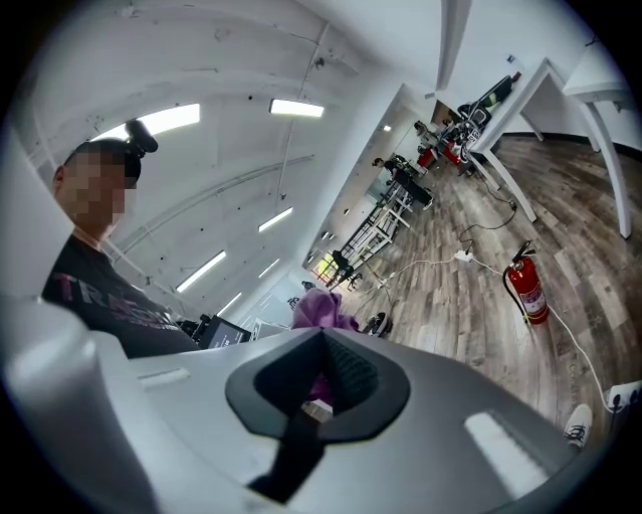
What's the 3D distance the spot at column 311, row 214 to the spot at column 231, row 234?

They're about 282 cm apart.

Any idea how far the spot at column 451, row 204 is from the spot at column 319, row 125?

approx 345 cm

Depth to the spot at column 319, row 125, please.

Looks like 308 cm.

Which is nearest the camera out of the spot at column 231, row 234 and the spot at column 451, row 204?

The spot at column 451, row 204, it seems.

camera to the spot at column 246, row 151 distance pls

Depth: 225 cm.

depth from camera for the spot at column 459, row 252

It's 125 cm away.

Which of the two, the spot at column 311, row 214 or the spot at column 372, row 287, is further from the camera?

Looks like the spot at column 311, row 214.

